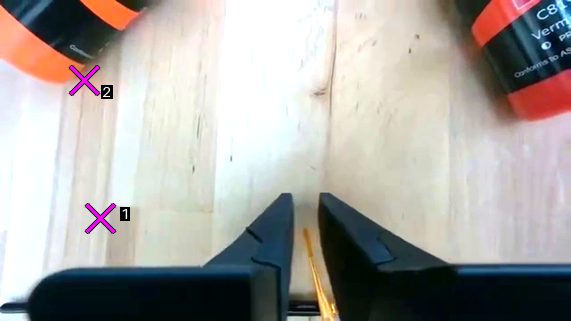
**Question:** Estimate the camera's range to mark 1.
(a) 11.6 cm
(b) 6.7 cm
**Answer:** (a)

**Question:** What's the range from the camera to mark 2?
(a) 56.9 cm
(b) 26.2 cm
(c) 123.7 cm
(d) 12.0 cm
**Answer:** (d)

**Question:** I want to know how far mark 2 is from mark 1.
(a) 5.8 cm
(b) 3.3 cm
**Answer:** (a)

